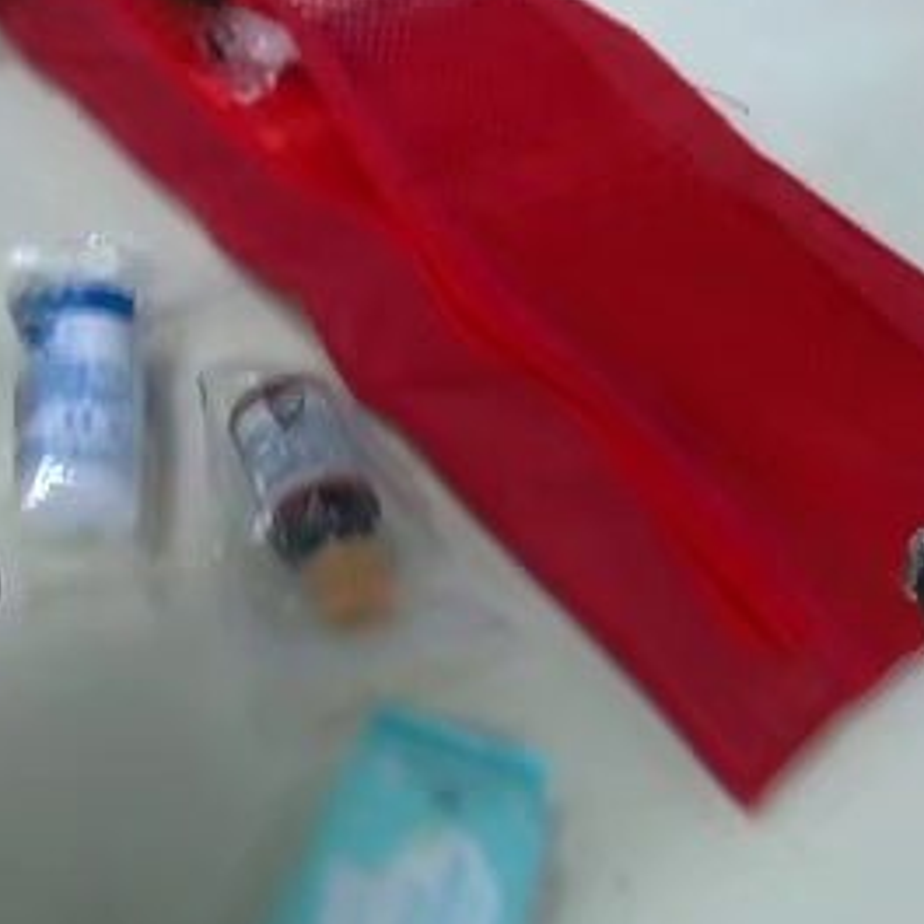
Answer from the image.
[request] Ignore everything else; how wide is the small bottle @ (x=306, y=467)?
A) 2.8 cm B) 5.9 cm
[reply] A
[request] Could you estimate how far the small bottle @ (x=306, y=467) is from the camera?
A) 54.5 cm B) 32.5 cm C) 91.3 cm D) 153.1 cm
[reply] B
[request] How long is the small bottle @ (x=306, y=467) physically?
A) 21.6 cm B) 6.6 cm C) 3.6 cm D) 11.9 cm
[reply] B
